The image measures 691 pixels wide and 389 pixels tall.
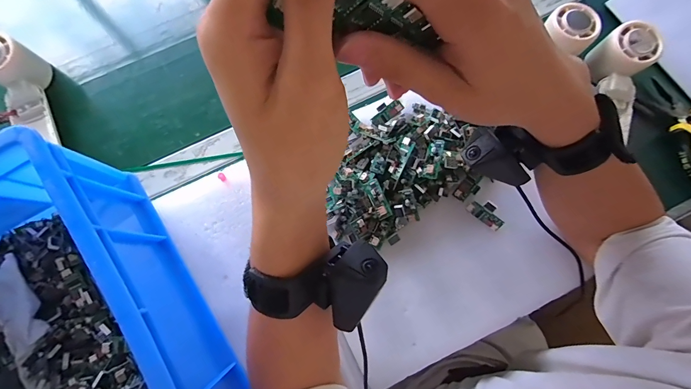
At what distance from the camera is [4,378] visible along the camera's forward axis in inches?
11.85

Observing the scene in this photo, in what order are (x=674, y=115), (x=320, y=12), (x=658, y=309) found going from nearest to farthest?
(x=320, y=12) < (x=658, y=309) < (x=674, y=115)

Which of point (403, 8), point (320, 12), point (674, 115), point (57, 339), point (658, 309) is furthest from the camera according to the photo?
point (674, 115)

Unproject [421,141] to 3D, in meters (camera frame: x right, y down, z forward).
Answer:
(0.075, -0.053, 0.328)

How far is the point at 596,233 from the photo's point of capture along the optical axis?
31.4cm

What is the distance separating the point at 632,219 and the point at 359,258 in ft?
0.863

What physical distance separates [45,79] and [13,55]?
0.120ft

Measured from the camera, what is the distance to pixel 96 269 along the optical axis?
224 millimetres

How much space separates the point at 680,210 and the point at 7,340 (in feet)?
2.386

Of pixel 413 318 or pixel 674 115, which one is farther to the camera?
pixel 674 115

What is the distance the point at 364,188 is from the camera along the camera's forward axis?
1.088 feet

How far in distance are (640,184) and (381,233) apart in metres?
0.226

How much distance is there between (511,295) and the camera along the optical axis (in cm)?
33.9

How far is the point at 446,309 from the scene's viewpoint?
33.7 centimetres

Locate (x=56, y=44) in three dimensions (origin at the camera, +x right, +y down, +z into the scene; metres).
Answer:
(-0.582, -0.301, 0.666)

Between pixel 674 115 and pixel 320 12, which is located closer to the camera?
pixel 320 12

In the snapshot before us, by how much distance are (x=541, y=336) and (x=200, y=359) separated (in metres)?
0.468

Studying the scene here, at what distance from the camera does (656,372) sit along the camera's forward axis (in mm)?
226

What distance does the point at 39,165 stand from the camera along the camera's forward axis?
240 millimetres

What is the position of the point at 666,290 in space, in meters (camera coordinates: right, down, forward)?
(0.231, 0.069, 0.238)

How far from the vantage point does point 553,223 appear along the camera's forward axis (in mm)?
328

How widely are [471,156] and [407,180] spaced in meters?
0.091

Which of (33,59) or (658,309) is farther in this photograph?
(33,59)
